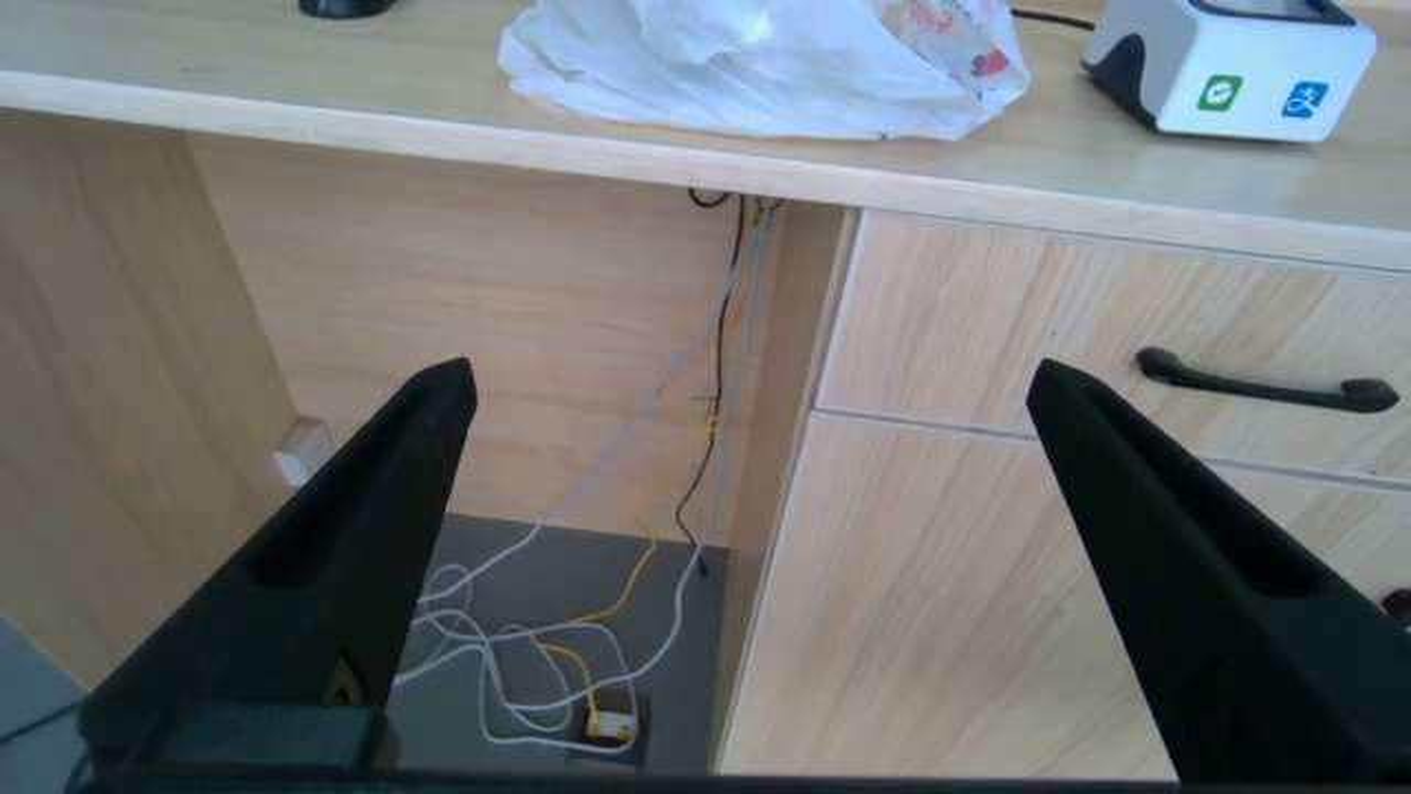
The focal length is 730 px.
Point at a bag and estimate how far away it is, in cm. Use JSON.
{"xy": [874, 69], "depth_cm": 27.3}
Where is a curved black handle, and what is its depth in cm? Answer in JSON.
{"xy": [1370, 398], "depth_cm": 34.3}
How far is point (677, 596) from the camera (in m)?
1.20
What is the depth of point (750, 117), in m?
0.32
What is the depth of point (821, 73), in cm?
28.8
